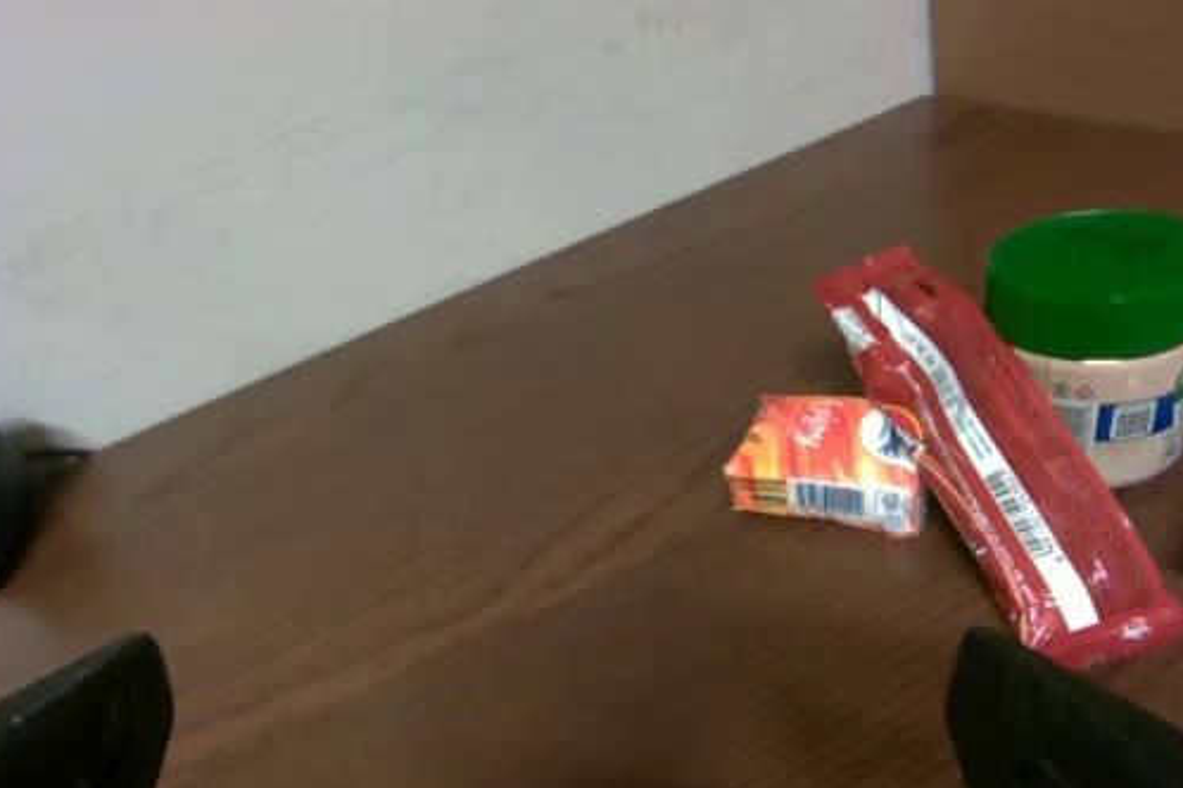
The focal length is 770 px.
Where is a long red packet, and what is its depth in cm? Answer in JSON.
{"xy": [1093, 608], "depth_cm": 23.1}
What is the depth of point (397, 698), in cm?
30.3
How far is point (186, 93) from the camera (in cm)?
47.9
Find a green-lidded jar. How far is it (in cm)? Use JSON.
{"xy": [1098, 274], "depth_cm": 25.4}
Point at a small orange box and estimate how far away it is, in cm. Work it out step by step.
Position in the image: (820, 466)
Opposite edges: (741, 444), (914, 473)
Apparent size = √((914 - 741)² + (473 - 444)²) = 175 px
True size ≈ 6.5 cm
Distance from the camera = focal length × true size / apparent size = 770 × 6.5 / 175 = 28.6 cm
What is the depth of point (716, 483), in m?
0.349
